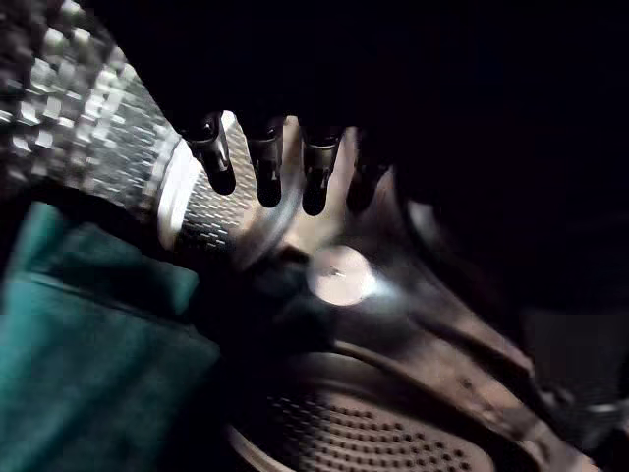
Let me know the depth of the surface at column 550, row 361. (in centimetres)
Estimated at 9.5 centimetres.
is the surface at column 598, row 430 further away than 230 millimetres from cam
No.
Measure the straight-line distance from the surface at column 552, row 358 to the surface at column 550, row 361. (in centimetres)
Around 0.2 centimetres, point to point.
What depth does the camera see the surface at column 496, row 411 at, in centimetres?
I'd say 18.4 centimetres.
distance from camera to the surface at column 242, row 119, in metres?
Close to 0.093 metres.
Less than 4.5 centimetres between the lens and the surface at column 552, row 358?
No.
